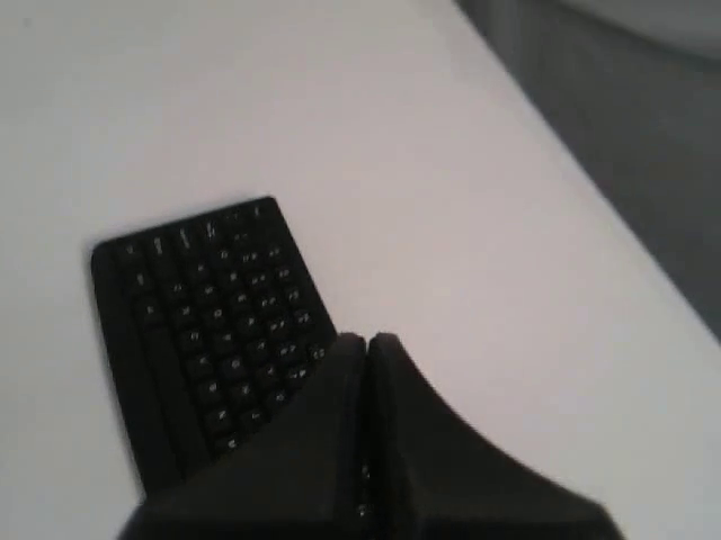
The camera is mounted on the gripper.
### How far away does the surface at (539, 300) sit from the point where this was shot in inches?
About 19.1 inches from the camera.

### How far away does the keyboard at (213, 326) sit from the point where this was shot in inches?
About 15.3 inches from the camera.

### How far away does the surface at (714, 441) sit from the point where this was shot in inches?
About 17.4 inches from the camera.

### How far away does the surface at (394, 323) sit from the point where this was shot in inches?
About 17.4 inches from the camera.

### How far away does the surface at (266, 335) sit from the point where this was shot in inches?
About 15.5 inches from the camera.

### How far away does the surface at (558, 216) sit from the point where this was shot in inches?
About 21.4 inches from the camera.

